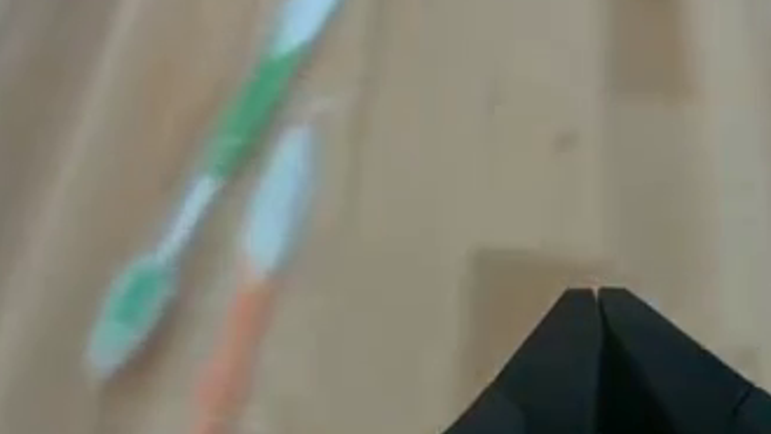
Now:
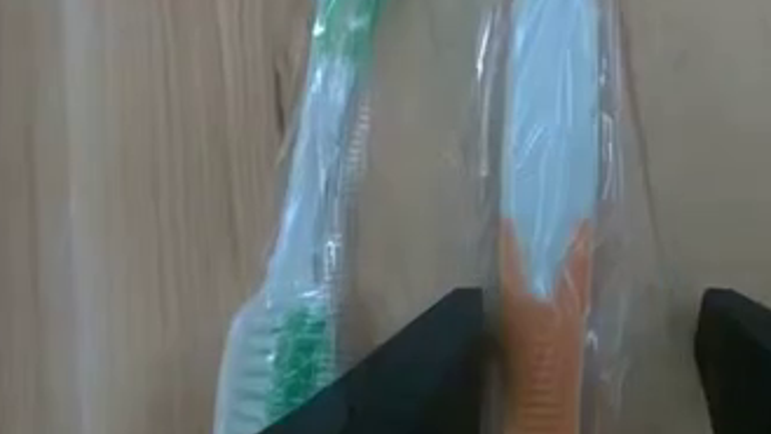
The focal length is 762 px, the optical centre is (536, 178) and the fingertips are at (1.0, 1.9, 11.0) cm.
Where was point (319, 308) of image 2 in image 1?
[169, 272]
